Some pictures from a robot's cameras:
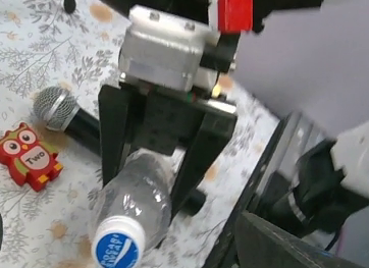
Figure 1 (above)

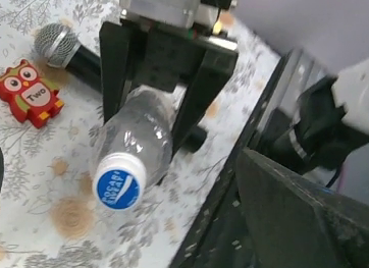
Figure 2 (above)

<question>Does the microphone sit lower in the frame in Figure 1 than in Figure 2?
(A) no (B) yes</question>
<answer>(B) yes</answer>
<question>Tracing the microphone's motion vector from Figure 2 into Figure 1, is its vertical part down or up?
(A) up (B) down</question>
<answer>(B) down</answer>
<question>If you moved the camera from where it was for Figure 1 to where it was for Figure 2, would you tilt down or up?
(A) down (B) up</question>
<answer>(A) down</answer>
